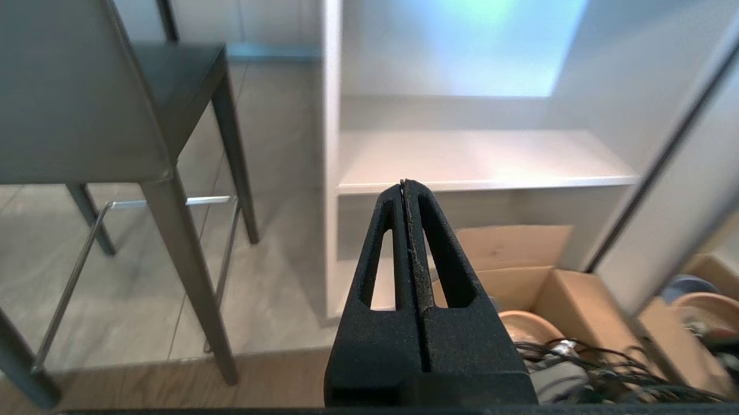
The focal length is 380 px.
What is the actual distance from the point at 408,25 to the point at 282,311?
0.739m

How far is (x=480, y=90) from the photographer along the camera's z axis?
0.905m

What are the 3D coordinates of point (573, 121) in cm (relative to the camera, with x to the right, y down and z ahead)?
(46.2, -19.6, 84.6)

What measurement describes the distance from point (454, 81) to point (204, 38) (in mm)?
1784

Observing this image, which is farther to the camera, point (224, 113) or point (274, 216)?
point (274, 216)

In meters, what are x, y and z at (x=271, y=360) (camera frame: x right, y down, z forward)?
(-0.225, 0.354, 0.875)

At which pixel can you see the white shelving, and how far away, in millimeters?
(484, 160), 702 millimeters

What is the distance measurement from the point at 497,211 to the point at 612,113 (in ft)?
1.446

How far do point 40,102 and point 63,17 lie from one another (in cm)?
9.9

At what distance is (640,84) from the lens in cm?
69.7

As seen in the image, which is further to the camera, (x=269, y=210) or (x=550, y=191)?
(x=269, y=210)

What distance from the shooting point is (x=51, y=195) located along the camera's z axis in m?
1.254

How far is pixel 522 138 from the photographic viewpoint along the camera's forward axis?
2.528 ft

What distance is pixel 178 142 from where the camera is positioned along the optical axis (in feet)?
1.700

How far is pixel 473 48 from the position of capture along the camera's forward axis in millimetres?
835

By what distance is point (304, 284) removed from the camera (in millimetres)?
1045

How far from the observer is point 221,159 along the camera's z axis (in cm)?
147.3

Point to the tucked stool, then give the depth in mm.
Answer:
(80,94), 402 mm

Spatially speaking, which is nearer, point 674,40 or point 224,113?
point 674,40
